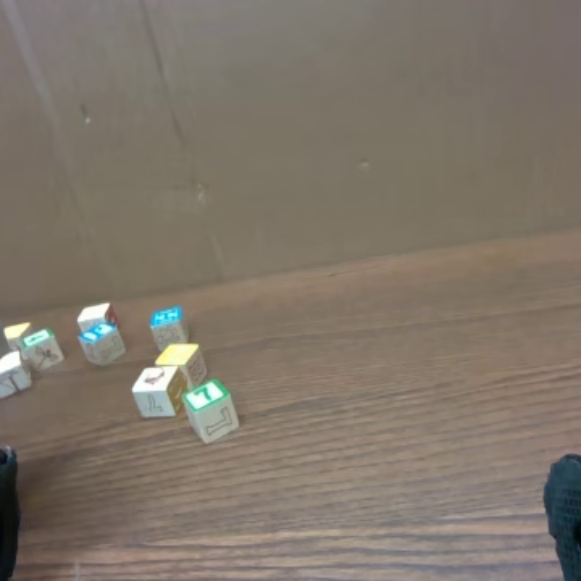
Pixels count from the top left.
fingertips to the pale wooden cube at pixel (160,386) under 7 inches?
Nope.
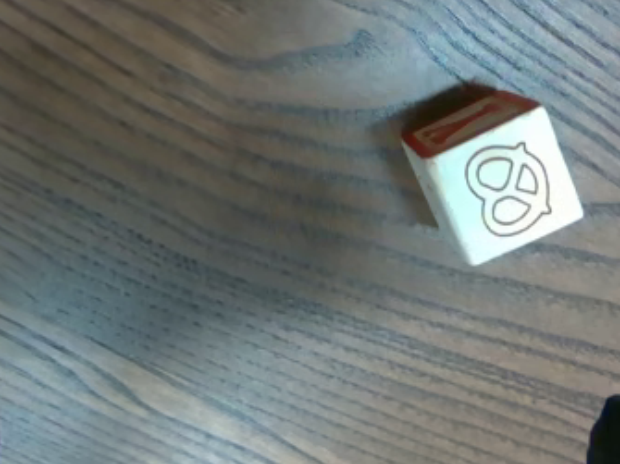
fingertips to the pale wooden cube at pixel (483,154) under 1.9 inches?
Nope.
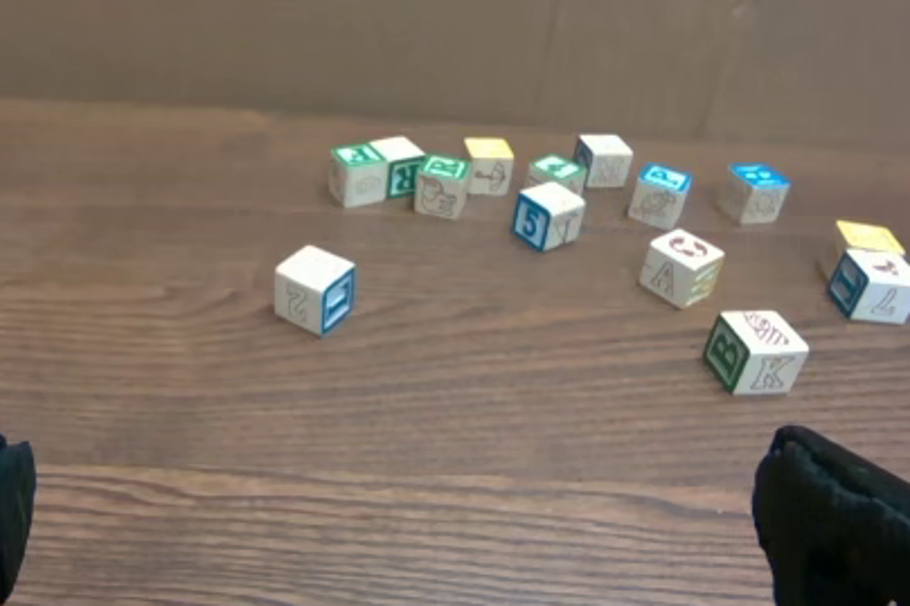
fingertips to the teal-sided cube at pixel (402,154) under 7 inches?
Nope.
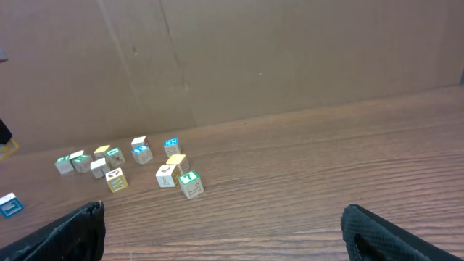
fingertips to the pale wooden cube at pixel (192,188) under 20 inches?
Yep.
